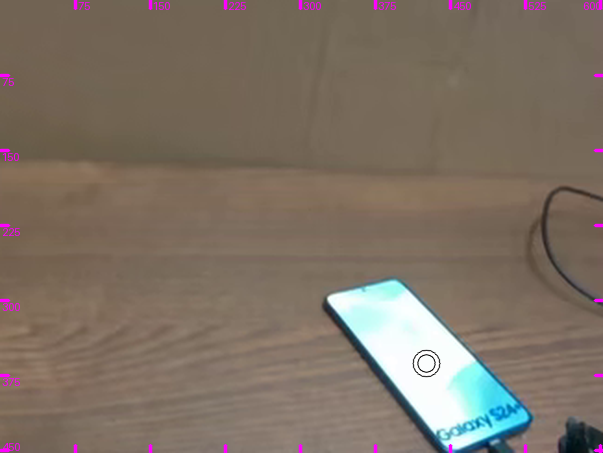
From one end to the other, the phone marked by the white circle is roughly 15.6 cm.
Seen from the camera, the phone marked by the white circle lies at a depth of 43.0 cm.
